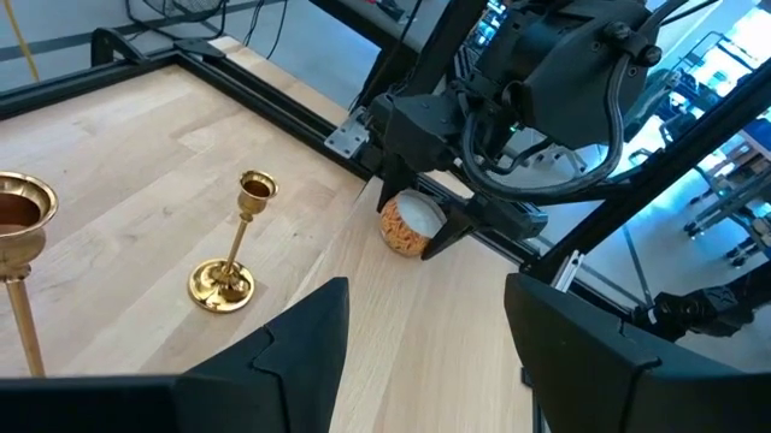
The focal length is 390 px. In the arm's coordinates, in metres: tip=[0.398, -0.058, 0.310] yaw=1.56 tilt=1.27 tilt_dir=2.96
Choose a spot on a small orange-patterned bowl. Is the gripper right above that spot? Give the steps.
Small orange-patterned bowl: at (408, 225)
Spot straight below the gripper: below the image
Error right in the image ≈ 0.074 m
Error up in the image ≈ 0.189 m
Image right, in the arm's axes = (cos(yaw), sin(yaw)) = (cos(1.56), sin(1.56)) = (0.011, 1.000)
Image up, in the arm's axes = (-sin(yaw), cos(yaw)) = (-1.000, 0.011)
Move = error right * image right + error up * image up = 0.074 * (0.011, 1.000) + 0.189 * (-1.000, 0.011) = (-0.188, 0.076) m
Target = tip + move = (0.398, -0.058) + (-0.188, 0.076) = (0.210, 0.018) m
Distance to move = sqrt((-0.188)^2 + 0.076^2) = 0.203 m
Lined up (within 0.02 m)? 0.203 >= 0.02, so no
